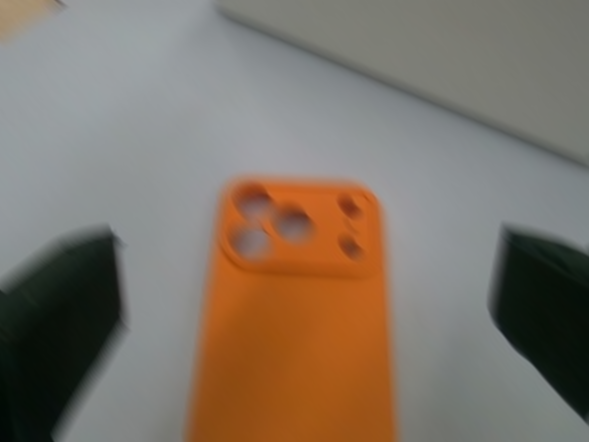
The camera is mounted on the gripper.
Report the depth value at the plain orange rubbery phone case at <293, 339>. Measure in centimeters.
around 15.8 centimeters
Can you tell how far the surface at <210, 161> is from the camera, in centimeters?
around 21.0 centimeters
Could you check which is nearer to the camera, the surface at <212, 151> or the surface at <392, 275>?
the surface at <392, 275>
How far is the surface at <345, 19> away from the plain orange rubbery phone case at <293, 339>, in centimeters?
around 16.6 centimeters
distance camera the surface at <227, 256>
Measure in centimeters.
around 17.2 centimeters
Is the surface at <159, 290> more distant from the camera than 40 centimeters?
no
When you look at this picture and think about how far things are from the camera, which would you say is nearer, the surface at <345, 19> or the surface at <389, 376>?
the surface at <389, 376>
